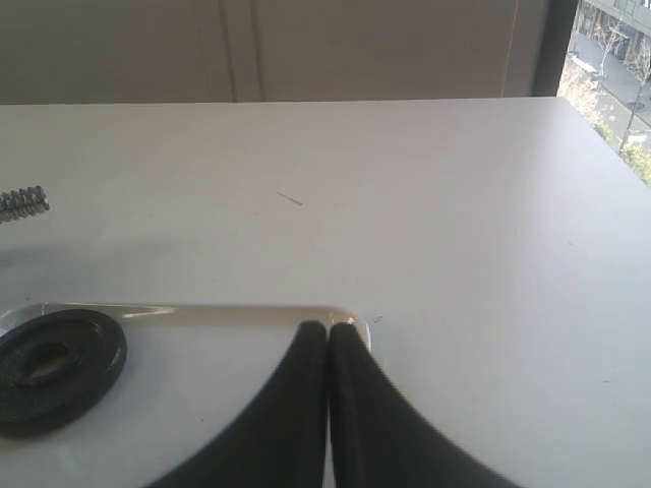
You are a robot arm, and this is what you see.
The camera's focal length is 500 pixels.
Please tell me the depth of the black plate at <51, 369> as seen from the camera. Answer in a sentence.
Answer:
In camera coordinates, the black plate at <51, 369> has a depth of 34 cm.
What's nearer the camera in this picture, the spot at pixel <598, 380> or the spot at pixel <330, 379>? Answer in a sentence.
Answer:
Weighing the spot at pixel <598, 380> against the spot at pixel <330, 379> for camera distance, the nearer is the spot at pixel <330, 379>.
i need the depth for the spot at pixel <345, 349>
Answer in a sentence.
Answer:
The photo places the spot at pixel <345, 349> at a depth of 10 cm.
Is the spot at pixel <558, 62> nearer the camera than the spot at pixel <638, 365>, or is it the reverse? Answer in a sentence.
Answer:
Of the spot at pixel <558, 62> and the spot at pixel <638, 365>, the lower depth value goes to the spot at pixel <638, 365>.
